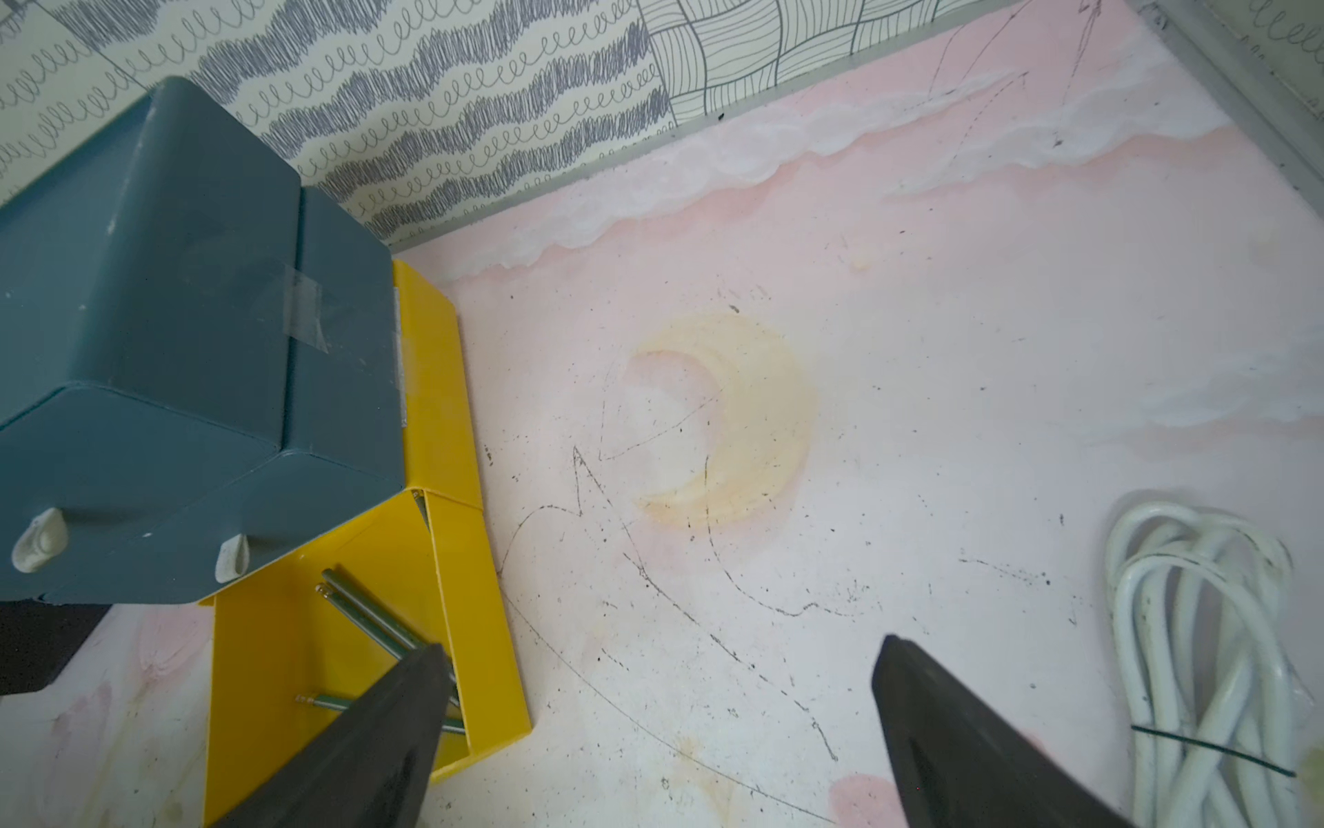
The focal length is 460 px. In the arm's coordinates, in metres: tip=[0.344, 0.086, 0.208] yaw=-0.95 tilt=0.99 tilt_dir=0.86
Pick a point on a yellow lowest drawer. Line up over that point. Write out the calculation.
Yellow lowest drawer: pixel (287, 648)
Going straight down, the gripper lands at: (773, 668)
Gap right in the image ≈ -0.368 m
Gap up in the image ≈ 0.008 m
Image right, in the arm's axes = (cos(yaw), sin(yaw)) = (cos(-0.95), sin(-0.95)) = (0.582, -0.813)
Image up, in the arm's axes = (-sin(yaw), cos(yaw)) = (0.813, 0.582)
Move = gap right × image right + gap up × image up = -0.368 × (0.582, -0.813) + 0.008 × (0.813, 0.582) = (-0.208, 0.304) m
New position = tip + move = (0.344, 0.086) + (-0.208, 0.304) = (0.136, 0.390) m
Length of the move = √((-0.208)² + 0.304²) = 0.368 m
Lined up already (within 0.02 m)? 0.368 ≥ 0.02, so no
